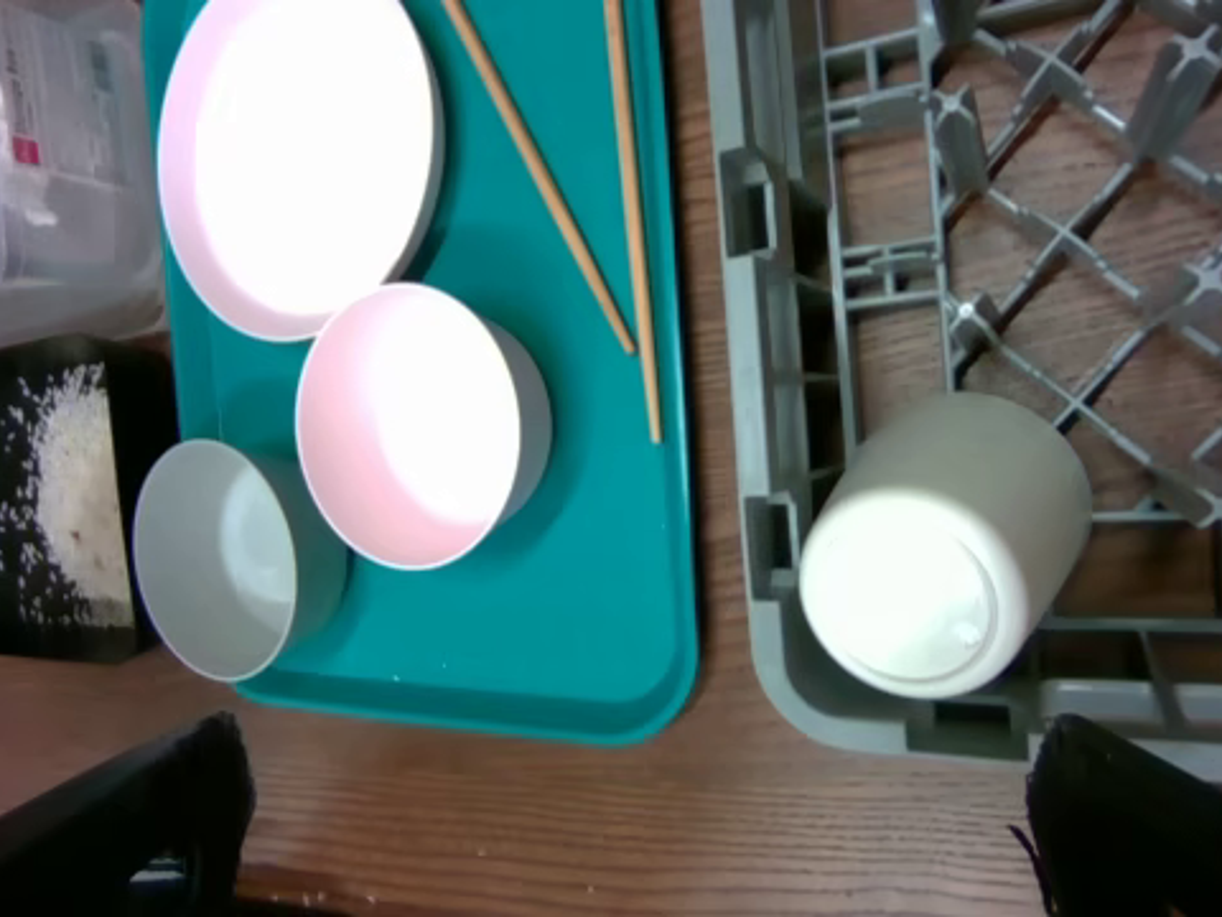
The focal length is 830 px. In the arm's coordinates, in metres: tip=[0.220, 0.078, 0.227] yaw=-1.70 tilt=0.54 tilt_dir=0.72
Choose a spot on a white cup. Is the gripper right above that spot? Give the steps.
White cup: at (240, 551)
Where the gripper would land: (840, 559)
Gap right in the picture ≈ -0.350 m
Gap up in the picture ≈ -0.048 m
Picture right, in the arm's axes = (cos(yaw), sin(yaw)) = (cos(-1.70), sin(-1.70)) = (-0.129, -0.992)
Picture up, in the arm's axes = (-sin(yaw), cos(yaw)) = (0.992, -0.129)
Move = gap right * picture right + gap up * picture up = -0.350 * (-0.129, -0.992) + (-0.048) * (0.992, -0.129) = (-0.002, 0.353) m
Target = tip + move = (0.220, 0.078) + (-0.002, 0.353) = (0.218, 0.431) m
Length of the move = sqrt((-0.002)^2 + 0.353^2) = 0.353 m
Lined up (within 0.02 m)? 0.353 >= 0.02, so no
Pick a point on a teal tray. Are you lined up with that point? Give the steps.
Teal tray: at (528, 640)
Where the gripper would land: (840, 559)
Gap right in the picture ≈ -0.163 m
Gap up in the picture ≈ -0.075 m
Picture right, in the arm's axes = (cos(yaw), sin(yaw)) = (cos(-1.70), sin(-1.70)) = (-0.129, -0.992)
Picture up, in the arm's axes = (-sin(yaw), cos(yaw)) = (0.992, -0.129)
Move = gap right * picture right + gap up * picture up = -0.163 * (-0.129, -0.992) + (-0.075) * (0.992, -0.129) = (-0.053, 0.171) m
Target = tip + move = (0.220, 0.078) + (-0.053, 0.171) = (0.167, 0.249) m
Length of the move = sqrt((-0.053)^2 + 0.171^2) = 0.179 m
Lined up (within 0.02 m)? 0.179 >= 0.02, so no
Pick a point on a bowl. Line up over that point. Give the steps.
Bowl: at (426, 419)
Where the gripper would land: (840, 559)
Gap right in the picture ≈ -0.213 m
Gap up in the picture ≈ 0.028 m
Picture right, in the arm's axes = (cos(yaw), sin(yaw)) = (cos(-1.70), sin(-1.70)) = (-0.129, -0.992)
Picture up, in the arm's axes = (-sin(yaw), cos(yaw)) = (0.992, -0.129)
Move = gap right * picture right + gap up * picture up = -0.213 * (-0.129, -0.992) + 0.028 * (0.992, -0.129) = (0.055, 0.208) m
Target = tip + move = (0.220, 0.078) + (0.055, 0.208) = (0.275, 0.286) m
Length of the move = sqrt(0.055^2 + 0.208^2) = 0.215 m
Lined up already (within 0.02 m)? 0.215 >= 0.02, so no
